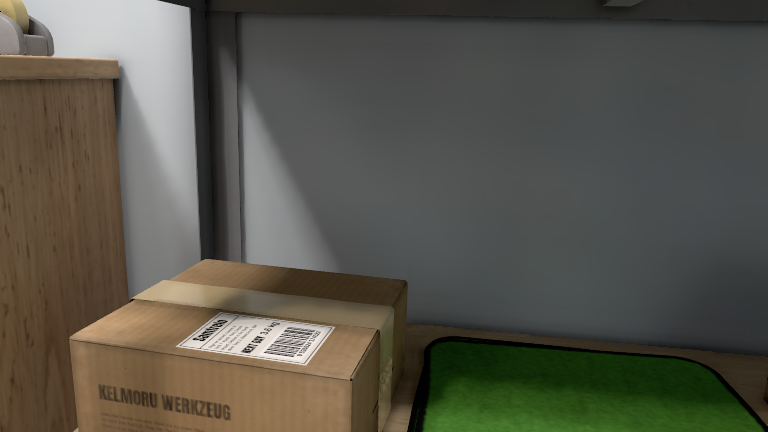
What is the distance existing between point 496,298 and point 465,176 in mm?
152

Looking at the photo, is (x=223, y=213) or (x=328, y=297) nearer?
(x=328, y=297)

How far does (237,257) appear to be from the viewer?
0.750m

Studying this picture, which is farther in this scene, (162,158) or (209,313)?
(162,158)

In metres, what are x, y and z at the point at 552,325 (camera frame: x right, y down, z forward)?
(0.200, 0.130, 0.712)

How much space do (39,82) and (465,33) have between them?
44.3 centimetres

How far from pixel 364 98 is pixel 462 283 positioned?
0.809 ft

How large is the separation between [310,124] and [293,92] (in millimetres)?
41

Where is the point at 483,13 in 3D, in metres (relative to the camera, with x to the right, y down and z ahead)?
(0.106, -0.215, 0.637)

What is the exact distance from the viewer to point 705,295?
0.676m

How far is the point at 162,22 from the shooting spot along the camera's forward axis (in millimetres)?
703

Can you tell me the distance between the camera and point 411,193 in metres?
0.703

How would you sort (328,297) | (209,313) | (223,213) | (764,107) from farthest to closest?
1. (223,213)
2. (764,107)
3. (328,297)
4. (209,313)

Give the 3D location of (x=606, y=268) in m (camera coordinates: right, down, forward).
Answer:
(0.255, 0.060, 0.687)

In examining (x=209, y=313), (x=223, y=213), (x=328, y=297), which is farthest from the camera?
(x=223, y=213)

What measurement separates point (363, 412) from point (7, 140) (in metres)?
0.424

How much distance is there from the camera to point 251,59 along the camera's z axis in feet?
2.284

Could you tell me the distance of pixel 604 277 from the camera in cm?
69.0

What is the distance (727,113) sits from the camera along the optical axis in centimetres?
63.0

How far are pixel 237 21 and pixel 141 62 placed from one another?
132 millimetres

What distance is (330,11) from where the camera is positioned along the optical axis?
0.661 m

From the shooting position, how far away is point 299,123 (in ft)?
2.311

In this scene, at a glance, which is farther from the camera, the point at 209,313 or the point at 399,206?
the point at 399,206
